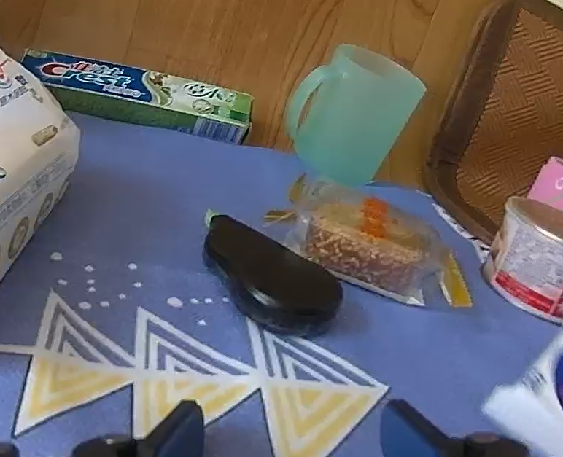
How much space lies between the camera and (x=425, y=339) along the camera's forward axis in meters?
0.248

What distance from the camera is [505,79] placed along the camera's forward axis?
488 millimetres

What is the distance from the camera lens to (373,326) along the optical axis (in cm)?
24.3

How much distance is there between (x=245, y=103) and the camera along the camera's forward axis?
441 millimetres

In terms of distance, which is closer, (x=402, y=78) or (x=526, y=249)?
(x=526, y=249)

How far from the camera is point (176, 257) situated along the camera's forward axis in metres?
0.248

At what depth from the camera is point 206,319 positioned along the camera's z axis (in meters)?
0.212

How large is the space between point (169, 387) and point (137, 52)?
0.368 m

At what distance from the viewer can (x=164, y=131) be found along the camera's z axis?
40.8cm

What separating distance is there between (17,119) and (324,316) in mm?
154

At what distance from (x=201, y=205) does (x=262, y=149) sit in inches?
5.89

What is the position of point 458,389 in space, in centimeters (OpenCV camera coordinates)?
(7.7, 6.9, 21.9)

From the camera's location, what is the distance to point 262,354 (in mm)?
203

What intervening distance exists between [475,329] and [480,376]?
0.041m

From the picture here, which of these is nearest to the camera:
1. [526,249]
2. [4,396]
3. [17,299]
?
[4,396]

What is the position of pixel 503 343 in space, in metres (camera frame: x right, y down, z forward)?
(0.118, 0.059, 0.266)

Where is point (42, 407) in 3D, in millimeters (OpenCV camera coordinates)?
(-73, 53, 146)

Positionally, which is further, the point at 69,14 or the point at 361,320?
the point at 69,14

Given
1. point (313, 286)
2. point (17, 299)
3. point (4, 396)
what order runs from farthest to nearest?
point (313, 286)
point (17, 299)
point (4, 396)

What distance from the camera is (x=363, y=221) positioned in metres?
0.278

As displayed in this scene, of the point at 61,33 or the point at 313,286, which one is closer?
the point at 313,286

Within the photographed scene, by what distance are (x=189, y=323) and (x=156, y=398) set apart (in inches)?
1.73
